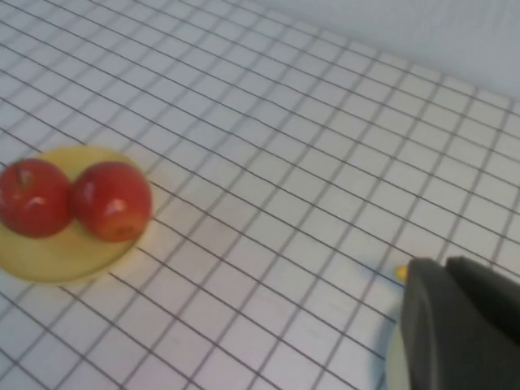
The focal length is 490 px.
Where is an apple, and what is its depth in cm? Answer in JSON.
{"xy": [35, 187], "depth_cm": 51.5}
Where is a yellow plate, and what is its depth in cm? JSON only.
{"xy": [69, 256], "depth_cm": 55.3}
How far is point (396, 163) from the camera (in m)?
0.65
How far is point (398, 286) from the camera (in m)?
0.53
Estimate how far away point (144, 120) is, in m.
0.69
